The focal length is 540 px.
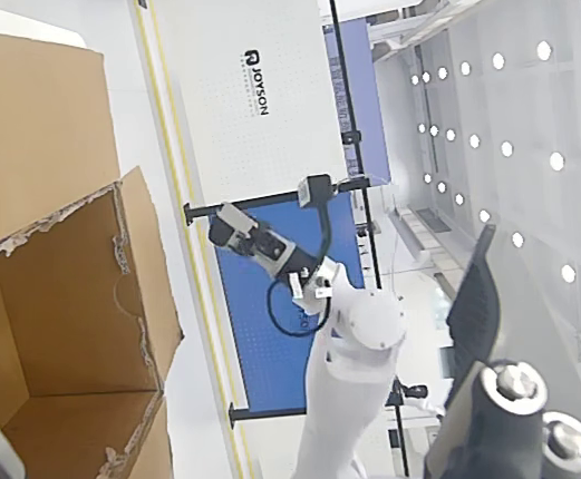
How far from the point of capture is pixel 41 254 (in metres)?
0.51

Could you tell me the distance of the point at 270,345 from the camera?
142.84 inches

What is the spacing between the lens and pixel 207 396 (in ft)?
11.21

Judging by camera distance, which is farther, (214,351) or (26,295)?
(214,351)

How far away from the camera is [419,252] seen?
719.6cm

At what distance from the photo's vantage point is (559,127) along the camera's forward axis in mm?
6318

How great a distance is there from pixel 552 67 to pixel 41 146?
6.88 meters

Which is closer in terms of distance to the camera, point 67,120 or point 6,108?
point 6,108

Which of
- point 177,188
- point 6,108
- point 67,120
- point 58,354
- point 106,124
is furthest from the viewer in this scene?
point 177,188

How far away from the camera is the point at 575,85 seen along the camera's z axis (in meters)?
5.85

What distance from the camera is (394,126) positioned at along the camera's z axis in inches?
297.31

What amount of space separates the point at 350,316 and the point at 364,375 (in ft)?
0.26

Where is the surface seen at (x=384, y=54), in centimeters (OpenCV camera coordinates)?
(125.5, -248.7, 722.5)

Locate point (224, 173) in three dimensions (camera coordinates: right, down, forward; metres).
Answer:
(-0.411, -0.414, 3.320)

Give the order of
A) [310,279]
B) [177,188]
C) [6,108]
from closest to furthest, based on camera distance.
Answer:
[6,108], [310,279], [177,188]

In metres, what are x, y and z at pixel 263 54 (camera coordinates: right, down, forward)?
(-0.155, -1.098, 3.122)

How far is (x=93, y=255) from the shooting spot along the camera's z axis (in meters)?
0.51

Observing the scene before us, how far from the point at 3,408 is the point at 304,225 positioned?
9.500 ft

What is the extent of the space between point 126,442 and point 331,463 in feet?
1.15

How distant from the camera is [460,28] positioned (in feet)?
24.33

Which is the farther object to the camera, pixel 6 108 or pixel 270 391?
pixel 270 391

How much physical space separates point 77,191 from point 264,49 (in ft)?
9.62

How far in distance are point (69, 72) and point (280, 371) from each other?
3.45 m
